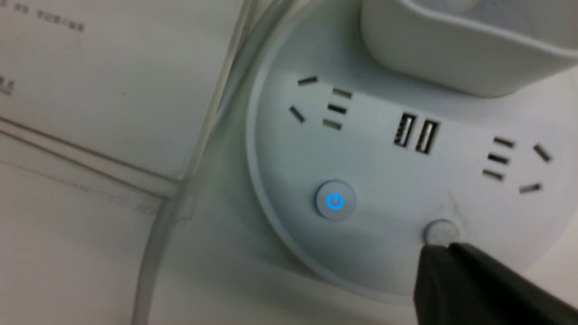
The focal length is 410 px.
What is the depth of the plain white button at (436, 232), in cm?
15.5
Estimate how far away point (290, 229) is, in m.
0.163
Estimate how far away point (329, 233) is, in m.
0.160
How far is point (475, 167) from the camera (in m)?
0.155
